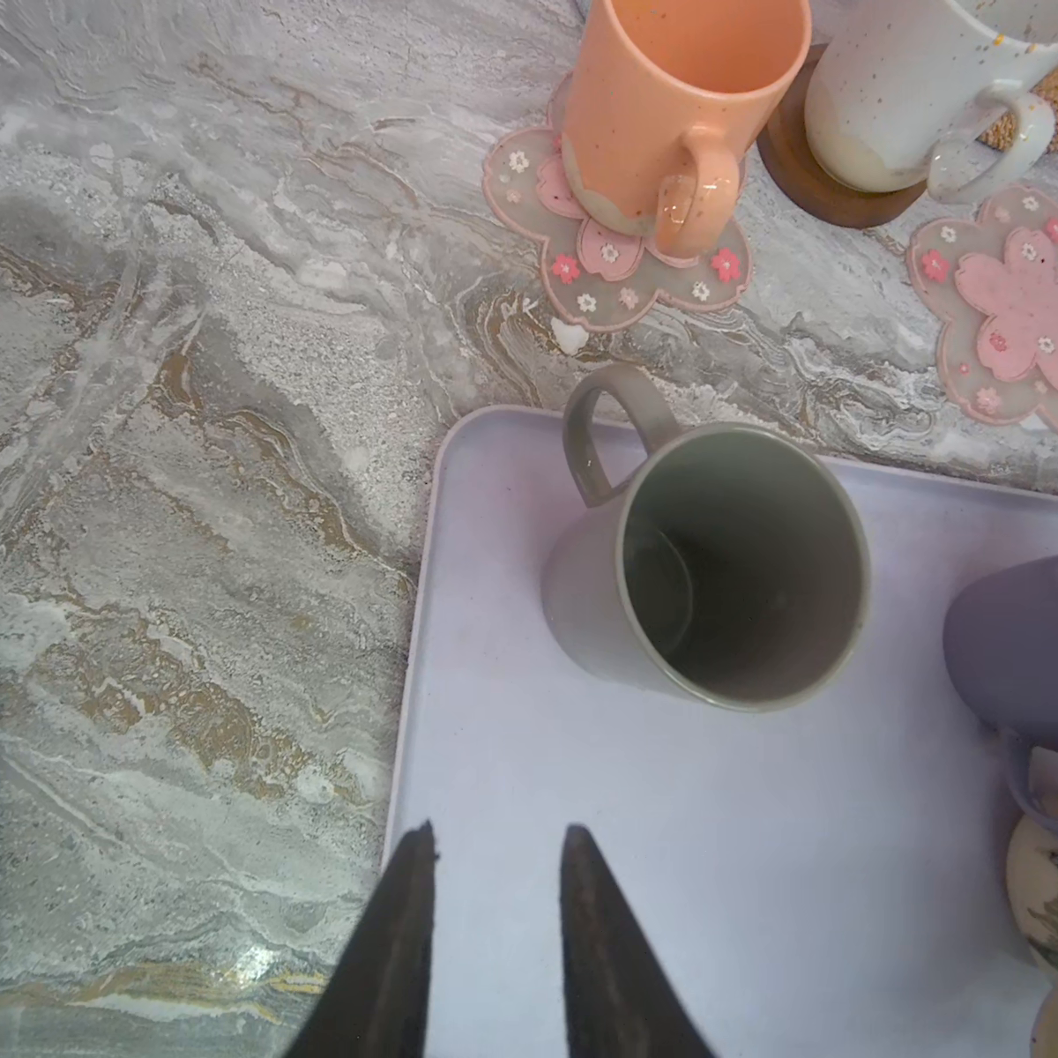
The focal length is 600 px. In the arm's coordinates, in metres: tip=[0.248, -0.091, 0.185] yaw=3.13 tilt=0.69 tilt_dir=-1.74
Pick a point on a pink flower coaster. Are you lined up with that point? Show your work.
Pink flower coaster: pixel (607, 273)
Where the gripper would land, going straight down: (439, 732)
Error right in the image ≈ 0.086 m
Error up in the image ≈ 0.219 m
Image right, in the arm's axes = (cos(yaw), sin(yaw)) = (cos(3.13), sin(3.13)) = (-1.000, 0.012)
Image up, in the arm's axes = (-sin(yaw), cos(yaw)) = (-0.012, -1.000)
Move = error right × image right + error up × image up = 0.086 × (-1.000, 0.012) + 0.219 × (-0.012, -1.000) = (-0.089, -0.218) m
Goal = tip + move = (0.248, -0.091) + (-0.089, -0.218) = (0.159, -0.309) m
Distance to move = √((-0.089)² + (-0.218)²) = 0.235 m
Lined up (within 0.02 m)? 0.235 ≥ 0.02, so no
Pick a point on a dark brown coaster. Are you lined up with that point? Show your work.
Dark brown coaster: pixel (849, 207)
Where the gripper would land, going straight down: (439, 732)
Error right in the image ≈ 0.227 m
Error up in the image ≈ 0.264 m
Image right, in the arm's axes = (cos(yaw), sin(yaw)) = (cos(3.13), sin(3.13)) = (-1.000, 0.012)
Image up, in the arm's axes = (-sin(yaw), cos(yaw)) = (-0.012, -1.000)
Move = error right × image right + error up × image up = 0.227 × (-1.000, 0.012) + 0.264 × (-0.012, -1.000) = (-0.230, -0.261) m
Goal = tip + move = (0.248, -0.091) + (-0.230, -0.261) = (0.018, -0.352) m
Distance to move = √((-0.230)² + (-0.261)²) = 0.348 m
Lined up (within 0.02 m)? 0.348 ≥ 0.02, so no
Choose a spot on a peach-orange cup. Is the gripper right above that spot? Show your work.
Peach-orange cup: pixel (713, 68)
Where the gripper would land, going straight down: (439, 732)
Error right in the image ≈ 0.129 m
Error up in the image ≈ 0.299 m
Image right, in the arm's axes = (cos(yaw), sin(yaw)) = (cos(3.13), sin(3.13)) = (-1.000, 0.012)
Image up, in the arm's axes = (-sin(yaw), cos(yaw)) = (-0.012, -1.000)
Move = error right × image right + error up × image up = 0.129 × (-1.000, 0.012) + 0.299 × (-0.012, -1.000) = (-0.133, -0.297) m
Goal = tip + move = (0.248, -0.091) + (-0.133, -0.297) = (0.115, -0.388) m
Distance to move = √((-0.133)² + (-0.297)²) = 0.325 m
Lined up (within 0.02 m)? 0.325 ≥ 0.02, so no
